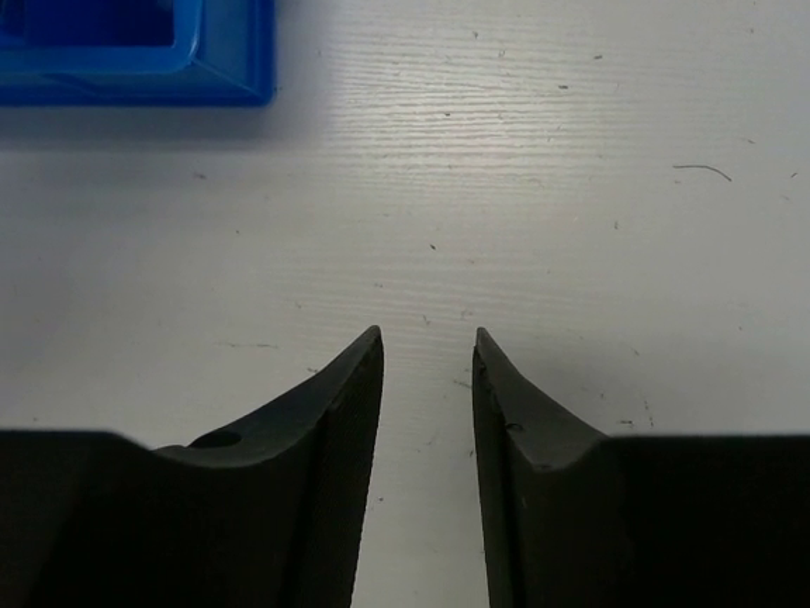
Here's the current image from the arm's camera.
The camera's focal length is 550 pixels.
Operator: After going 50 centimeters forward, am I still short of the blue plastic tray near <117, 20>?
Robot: no
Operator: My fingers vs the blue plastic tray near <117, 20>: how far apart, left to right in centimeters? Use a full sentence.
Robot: Compared with the fingertips, the blue plastic tray near <117, 20> sits off to the side by 16.9 centimeters left.
